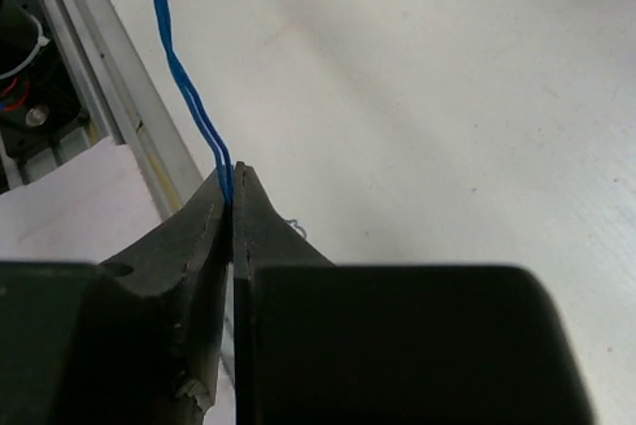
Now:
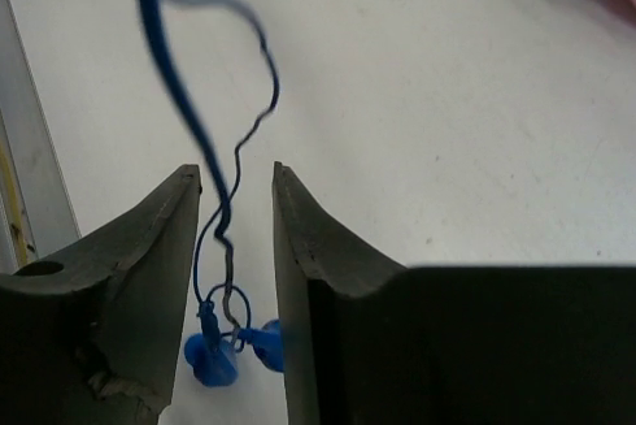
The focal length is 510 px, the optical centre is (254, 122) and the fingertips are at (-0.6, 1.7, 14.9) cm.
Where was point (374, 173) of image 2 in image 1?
[426, 145]
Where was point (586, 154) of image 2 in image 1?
[604, 100]
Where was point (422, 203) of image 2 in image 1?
[466, 162]
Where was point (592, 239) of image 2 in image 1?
[610, 171]
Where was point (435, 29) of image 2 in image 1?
[467, 16]
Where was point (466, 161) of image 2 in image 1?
[500, 124]
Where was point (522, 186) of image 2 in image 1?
[548, 136]
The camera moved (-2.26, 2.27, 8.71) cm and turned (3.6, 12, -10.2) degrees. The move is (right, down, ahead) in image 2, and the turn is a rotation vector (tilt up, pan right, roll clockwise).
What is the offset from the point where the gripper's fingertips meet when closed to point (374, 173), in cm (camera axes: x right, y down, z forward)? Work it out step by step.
In image 1: (426, 145)
Lens distortion: small
With the camera's turn undone = (426, 145) rotated by (-3.6, -12, 10.2) degrees = (305, 195)
Parallax in x = 305 - 374 = -69 px
Pixels from centre = 305 - 254 = 51 px
Depth = (focal length · move right - pixels from centre · move ahead) / parallax = (510 · (-2.26) - 51 · 8.71) / (-69) = (-1152.6 - 444.21) / (-69) = -1596.81 / (-69) = 23.1 cm
Right of the camera = (x - centre x) · depth / focal length = (374 - 254) · 23.1 / 510 = 5.4 cm
Down from the camera = (y - centre y) · depth / focal length = (173 - 122) · 23.1 / 510 = 2.3 cm
From the fingertips = (right, down, depth) - fingertips = (5.4, 2.3, 23.1) - (-0.6, 1.7, 14.9) = (6.0, 0.6, 8.2) cm
Between the fingers? no
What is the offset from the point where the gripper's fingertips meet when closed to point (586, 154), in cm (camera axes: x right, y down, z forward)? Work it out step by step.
In image 1: (604, 100)
Lens distortion: small
With the camera's turn undone = (604, 100) rotated by (-3.6, -12, 10.2) degrees = (462, 180)
Parallax in x = 462 - 586 = -124 px
Pixels from centre = 462 - 254 = 208 px
Depth = (focal length · move right - pixels from centre · move ahead) / parallax = (510 · (-2.26) - 208 · 8.71) / (-124) = (-1152.6 - 1811.68) / (-124) = -2964.28 / (-124) = 23.9 cm
Right of the camera = (x - centre x) · depth / focal length = (586 - 254) · 23.9 / 510 = 15.6 cm
Down from the camera = (y - centre y) · depth / focal length = (154 - 122) · 23.9 / 510 = 1.5 cm
From the fingertips = (right, down, depth) - fingertips = (15.6, 1.5, 23.9) - (-0.6, 1.7, 14.9) = (16.2, -0.2, 9.0) cm
Between the fingers? no
